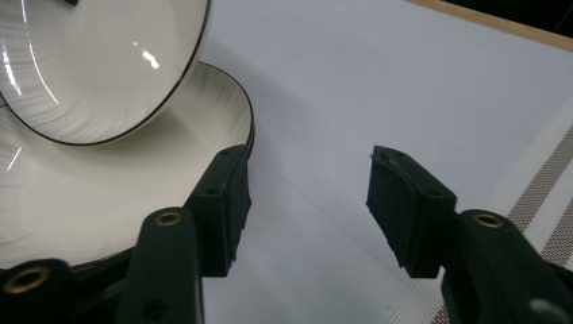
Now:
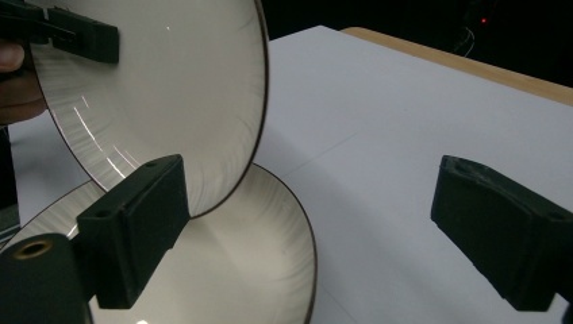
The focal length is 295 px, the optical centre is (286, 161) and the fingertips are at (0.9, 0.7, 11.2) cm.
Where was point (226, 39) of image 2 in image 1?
out of view
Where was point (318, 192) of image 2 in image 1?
[268, 97]
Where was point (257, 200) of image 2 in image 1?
[210, 94]
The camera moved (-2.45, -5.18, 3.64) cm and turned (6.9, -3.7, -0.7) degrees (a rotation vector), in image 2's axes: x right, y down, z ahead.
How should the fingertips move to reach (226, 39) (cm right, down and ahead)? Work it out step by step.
Same point in image 1: out of view, so can't triangulate
Depth ~ 14.2 cm
Right of the camera = (x - centre x) * depth / focal length = (226 - 286) * 14.2 / 295 = -2.9 cm
Down from the camera = (y - centre y) * depth / focal length = (39 - 161) * 14.2 / 295 = -5.9 cm
From the fingertips = (right, down, depth) - fingertips = (-2.9, -5.9, 14.2) - (0.9, 0.7, 11.2) = (-3.8, -6.6, 3.0) cm
If I closed now, would that point be between the fingertips? no
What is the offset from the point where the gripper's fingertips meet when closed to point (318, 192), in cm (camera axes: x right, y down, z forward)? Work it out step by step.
Same point in image 1: (268, 97)
Lens distortion: small
Without the rotation = (268, 97) rotated by (-6.9, 3.7, 0.7) degrees = (288, 133)
Parallax in y = 133 - 192 = -59 px
Pixels from centre = 133 - 161 = -28 px
Depth = (focal length * move down - pixels from centre * move ahead) / parallax = (295 * (-5.18) - (-28) * 3.64) / (-59) = (-1528.1 - (-101.92)) / (-59) = -1426.18 / (-59) = 24.2 cm
Right of the camera = (x - centre x) * depth / focal length = (318 - 286) * 24.2 / 295 = 2.6 cm
Down from the camera = (y - centre y) * depth / focal length = (192 - 161) * 24.2 / 295 = 2.5 cm
From the fingertips = (right, down, depth) - fingertips = (2.6, 2.5, 24.2) - (0.9, 0.7, 11.2) = (1.7, 1.8, 13.0) cm
If I closed now, would that point be between the fingertips? no
